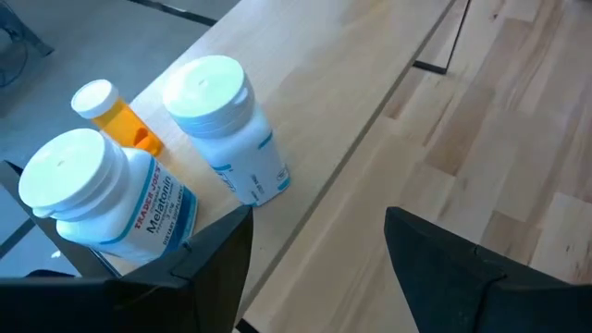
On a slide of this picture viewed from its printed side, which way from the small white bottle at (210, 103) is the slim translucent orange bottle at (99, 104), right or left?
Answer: left
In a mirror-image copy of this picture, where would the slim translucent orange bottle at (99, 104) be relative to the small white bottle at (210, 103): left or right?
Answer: right
